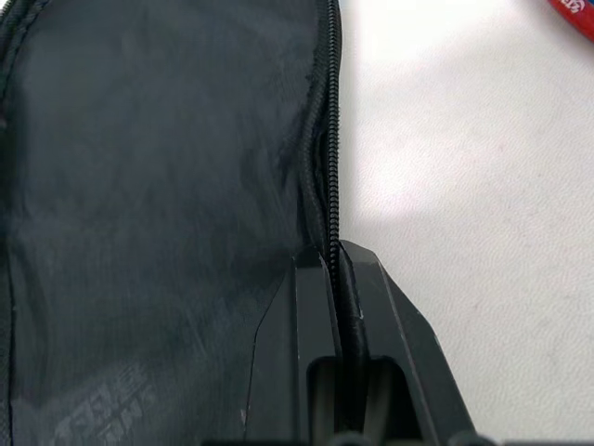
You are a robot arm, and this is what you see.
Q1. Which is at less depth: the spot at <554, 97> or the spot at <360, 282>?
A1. The spot at <360, 282>

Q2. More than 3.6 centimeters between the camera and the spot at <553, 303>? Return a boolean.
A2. True

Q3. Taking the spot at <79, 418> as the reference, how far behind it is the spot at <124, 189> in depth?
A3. 2.4 centimeters

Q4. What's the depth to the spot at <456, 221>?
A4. 10.3 centimeters

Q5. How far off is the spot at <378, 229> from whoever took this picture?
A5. 10.7 centimeters

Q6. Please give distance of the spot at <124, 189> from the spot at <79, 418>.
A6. 7.3 centimeters

